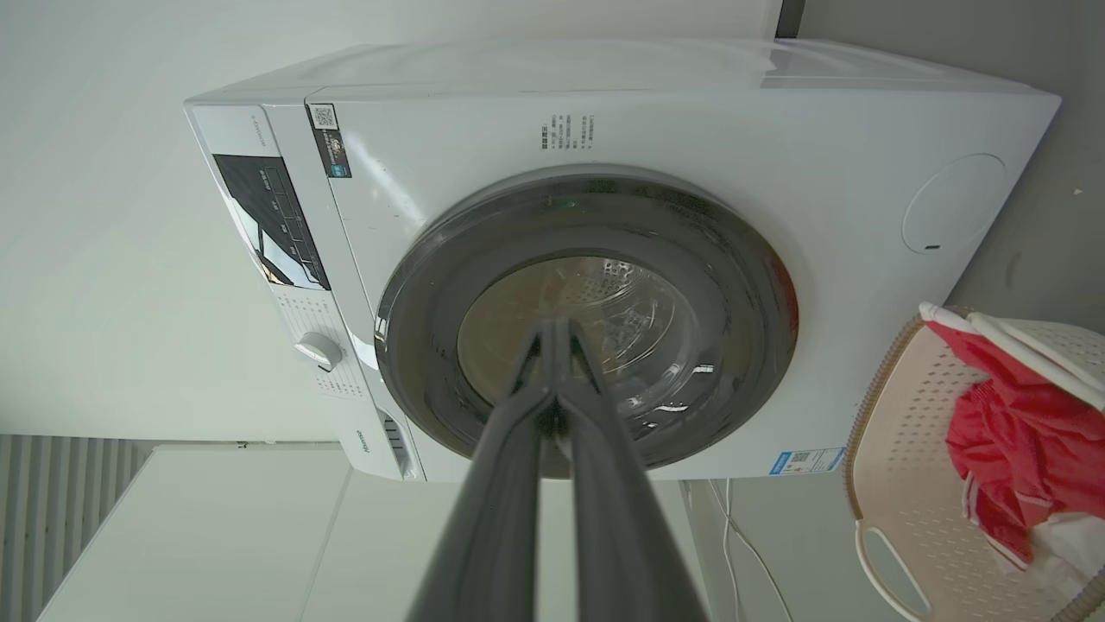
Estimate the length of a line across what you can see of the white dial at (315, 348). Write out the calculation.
Actual size ≈ 5.3 cm
Edge pixels: (300, 338), (337, 363)
Apparent size = √((337 − 300)² + (363 − 338)²) = 45 px
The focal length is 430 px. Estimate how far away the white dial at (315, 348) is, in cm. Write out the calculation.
Distance = focal length × actual size ÷ apparent size = 430 × 5.3 ÷ 45 = 50.6 cm
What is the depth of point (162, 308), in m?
1.247
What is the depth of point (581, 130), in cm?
37.7
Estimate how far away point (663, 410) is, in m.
0.610
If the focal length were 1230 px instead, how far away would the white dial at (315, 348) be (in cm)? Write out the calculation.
Distance = focal length × actual size ÷ apparent size = 1230 × 5.3 ÷ 45 = 144.9 cm
